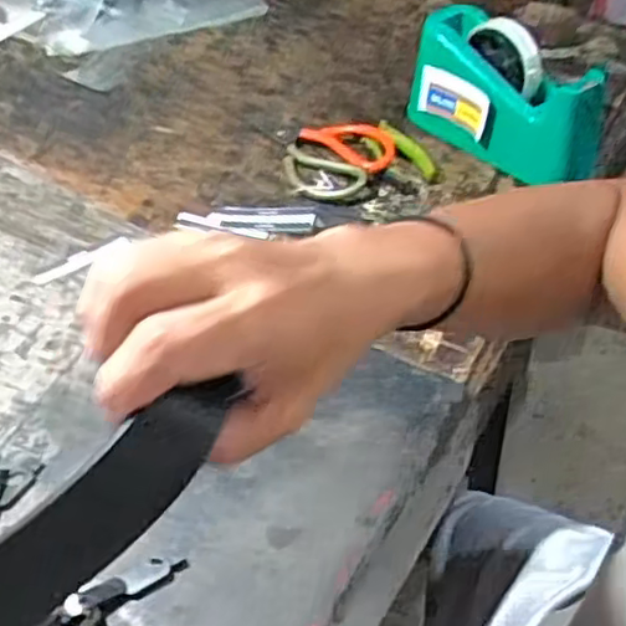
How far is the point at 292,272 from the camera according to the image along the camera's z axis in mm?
306

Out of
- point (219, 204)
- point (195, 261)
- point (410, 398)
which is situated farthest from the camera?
point (219, 204)

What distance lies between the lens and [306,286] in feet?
0.997

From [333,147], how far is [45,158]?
29.2 cm

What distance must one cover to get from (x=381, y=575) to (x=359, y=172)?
1.245ft

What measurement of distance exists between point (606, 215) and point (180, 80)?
598 millimetres

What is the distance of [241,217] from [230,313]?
48.0cm

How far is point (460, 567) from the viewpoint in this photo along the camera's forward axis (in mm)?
681

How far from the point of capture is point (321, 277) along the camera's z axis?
315 mm

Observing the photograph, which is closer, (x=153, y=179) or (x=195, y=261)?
(x=195, y=261)

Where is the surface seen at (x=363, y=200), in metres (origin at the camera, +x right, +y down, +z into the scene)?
(0.046, -0.104, 0.747)

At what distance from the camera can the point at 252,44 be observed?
929 mm

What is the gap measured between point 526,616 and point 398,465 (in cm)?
15.3

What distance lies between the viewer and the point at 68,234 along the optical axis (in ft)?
2.419

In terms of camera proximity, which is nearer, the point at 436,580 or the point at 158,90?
the point at 436,580

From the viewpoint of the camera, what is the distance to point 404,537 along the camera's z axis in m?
0.554

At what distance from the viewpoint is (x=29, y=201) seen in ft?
2.553

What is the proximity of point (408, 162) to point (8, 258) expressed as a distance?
1.245 feet

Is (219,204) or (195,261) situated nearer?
(195,261)

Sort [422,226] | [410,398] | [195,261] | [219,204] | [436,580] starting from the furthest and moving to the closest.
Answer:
1. [219,204]
2. [436,580]
3. [410,398]
4. [422,226]
5. [195,261]

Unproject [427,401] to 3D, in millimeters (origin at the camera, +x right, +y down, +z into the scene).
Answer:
(85, 66, 599)

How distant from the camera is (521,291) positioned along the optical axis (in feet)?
1.403

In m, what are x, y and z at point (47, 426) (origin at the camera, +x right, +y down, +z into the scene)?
(-0.197, 0.084, 0.598)
